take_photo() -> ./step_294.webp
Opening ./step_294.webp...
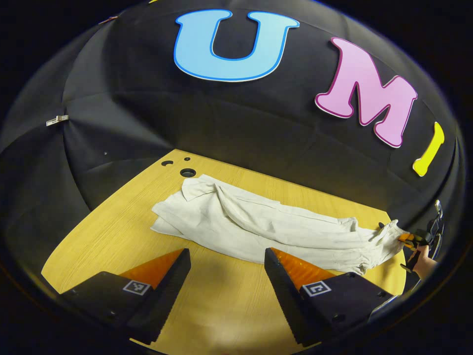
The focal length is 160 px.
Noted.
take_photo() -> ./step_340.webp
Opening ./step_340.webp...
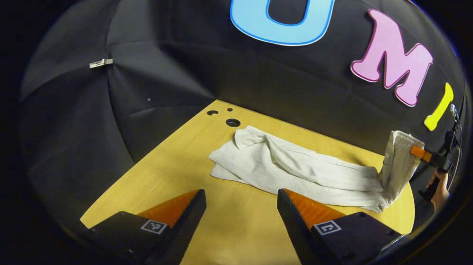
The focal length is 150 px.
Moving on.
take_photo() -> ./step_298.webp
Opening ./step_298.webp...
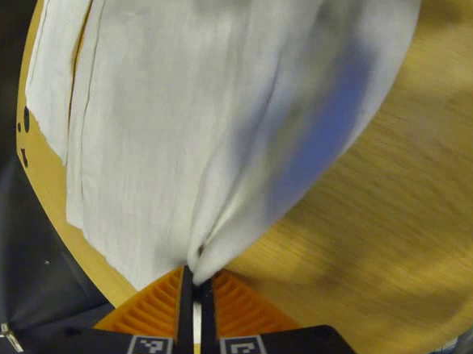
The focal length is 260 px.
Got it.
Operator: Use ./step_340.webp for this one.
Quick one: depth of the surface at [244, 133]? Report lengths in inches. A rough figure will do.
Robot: 18
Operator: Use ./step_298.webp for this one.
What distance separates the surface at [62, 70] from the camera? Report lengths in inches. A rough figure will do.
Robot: 8
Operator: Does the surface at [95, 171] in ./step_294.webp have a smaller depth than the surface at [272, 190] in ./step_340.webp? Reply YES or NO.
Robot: NO
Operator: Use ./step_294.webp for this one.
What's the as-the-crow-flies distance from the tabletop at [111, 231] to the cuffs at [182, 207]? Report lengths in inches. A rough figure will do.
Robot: 8
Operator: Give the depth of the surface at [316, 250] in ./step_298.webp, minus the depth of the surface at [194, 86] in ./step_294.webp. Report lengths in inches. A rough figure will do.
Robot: -10
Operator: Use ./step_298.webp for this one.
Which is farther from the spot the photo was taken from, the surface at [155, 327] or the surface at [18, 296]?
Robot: surface at [18, 296]
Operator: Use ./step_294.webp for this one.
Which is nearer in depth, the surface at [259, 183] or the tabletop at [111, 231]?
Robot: tabletop at [111, 231]
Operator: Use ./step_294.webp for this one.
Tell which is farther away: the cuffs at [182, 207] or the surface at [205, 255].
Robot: cuffs at [182, 207]
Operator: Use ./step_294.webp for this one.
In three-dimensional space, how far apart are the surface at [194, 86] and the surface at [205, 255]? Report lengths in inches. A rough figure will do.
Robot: 18
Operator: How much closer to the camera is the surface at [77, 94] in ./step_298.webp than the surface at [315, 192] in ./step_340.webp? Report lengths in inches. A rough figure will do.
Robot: 6
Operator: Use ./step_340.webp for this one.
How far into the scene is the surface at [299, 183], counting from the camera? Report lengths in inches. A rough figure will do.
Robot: 14
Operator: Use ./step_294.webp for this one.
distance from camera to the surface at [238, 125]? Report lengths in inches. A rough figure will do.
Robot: 17
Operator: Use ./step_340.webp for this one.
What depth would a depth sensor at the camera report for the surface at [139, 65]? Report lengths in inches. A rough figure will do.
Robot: 18
